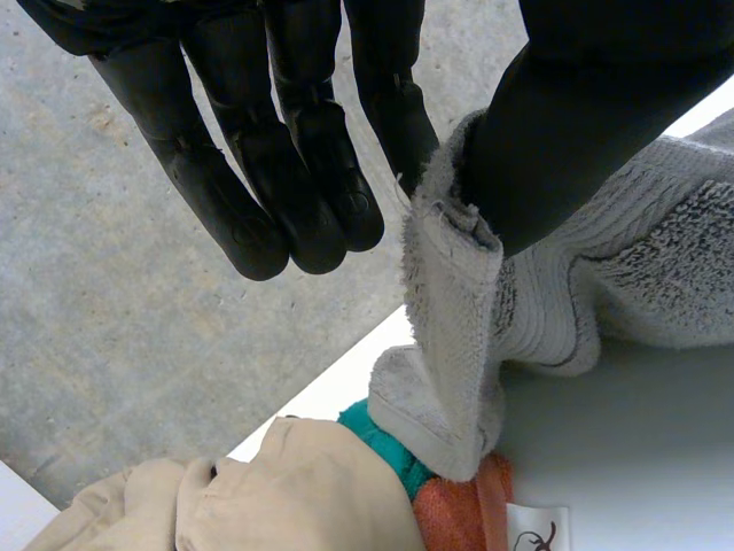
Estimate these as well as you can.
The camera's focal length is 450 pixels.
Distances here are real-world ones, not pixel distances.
**Question:** Quick check: how far is the spot at 143,290 from the spot at 102,279?
**Answer:** 4.6 cm

**Question:** I want to know how far the spot at 143,290 is from the camera.
**Answer:** 53.9 cm

**Question:** Distance of the spot at 39,216 from camera < 65 cm? Yes or no?
**Answer:** yes

**Question:** Estimate the camera's range to the spot at 102,279.
**Answer:** 52.5 cm

